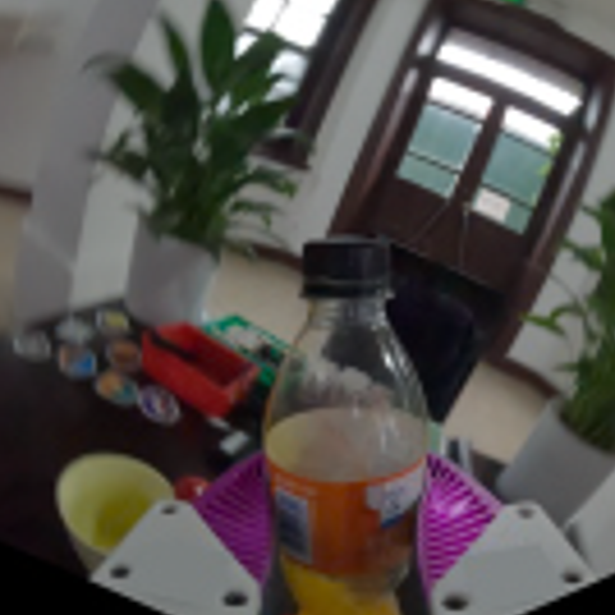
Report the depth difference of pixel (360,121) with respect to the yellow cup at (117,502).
By about 2.85 m.
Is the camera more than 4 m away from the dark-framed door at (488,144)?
no
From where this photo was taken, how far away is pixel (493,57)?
Pixel (493,57) sits about 2.82 m away.
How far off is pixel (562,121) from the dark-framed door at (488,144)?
~0.75 m
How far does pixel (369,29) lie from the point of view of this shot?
2.87 m or so.
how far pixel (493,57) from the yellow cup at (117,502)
Around 3.95 m.
